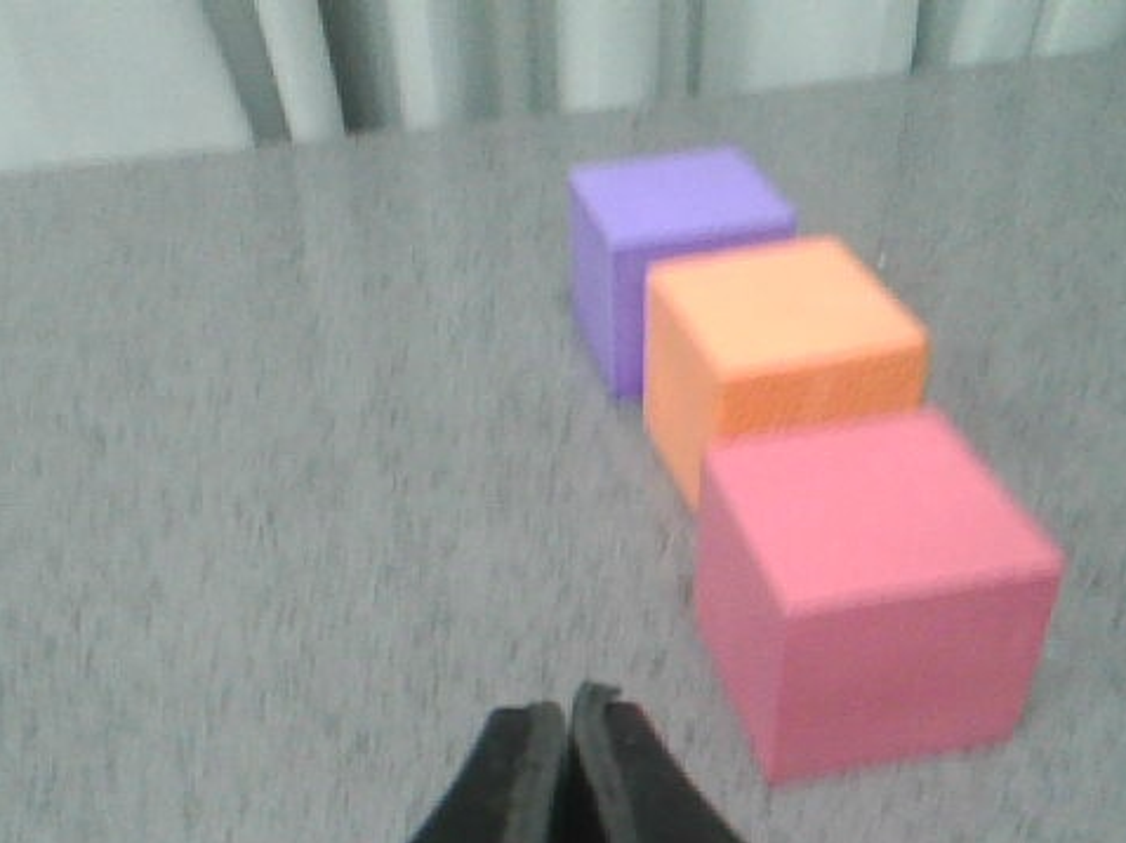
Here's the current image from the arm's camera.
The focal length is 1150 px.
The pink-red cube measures 8.8 cm across.
